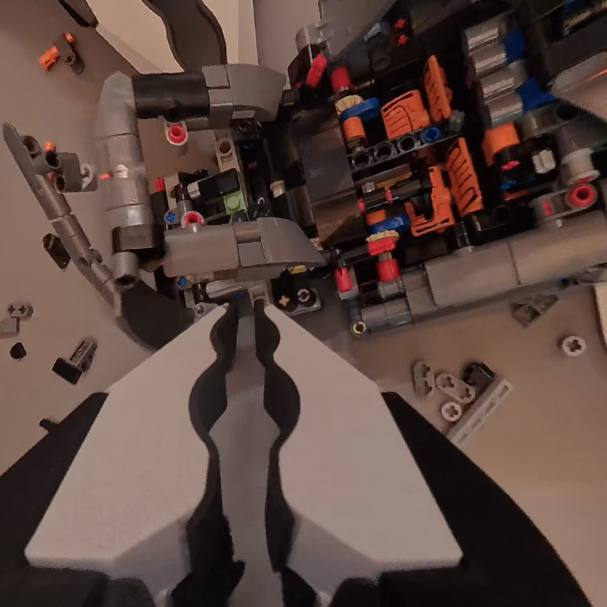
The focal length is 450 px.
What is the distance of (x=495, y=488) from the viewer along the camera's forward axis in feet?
0.25

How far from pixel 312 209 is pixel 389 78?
5.0 centimetres

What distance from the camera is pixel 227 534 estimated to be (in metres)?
0.19

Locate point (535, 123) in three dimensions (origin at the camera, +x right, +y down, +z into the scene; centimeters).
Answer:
(6.2, -4.8, 14.0)

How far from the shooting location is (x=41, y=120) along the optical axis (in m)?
0.26

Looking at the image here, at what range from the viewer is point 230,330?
12.4cm

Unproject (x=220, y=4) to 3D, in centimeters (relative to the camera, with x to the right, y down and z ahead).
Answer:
(-3.4, -11.3, 18.3)

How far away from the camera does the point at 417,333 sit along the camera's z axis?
19.7 centimetres

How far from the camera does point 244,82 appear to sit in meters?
0.16

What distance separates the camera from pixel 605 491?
0.571ft

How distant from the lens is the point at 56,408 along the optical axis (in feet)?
0.73

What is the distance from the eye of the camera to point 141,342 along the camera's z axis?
0.14m

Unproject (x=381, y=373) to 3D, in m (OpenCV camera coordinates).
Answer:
(0.031, 0.032, 0.196)
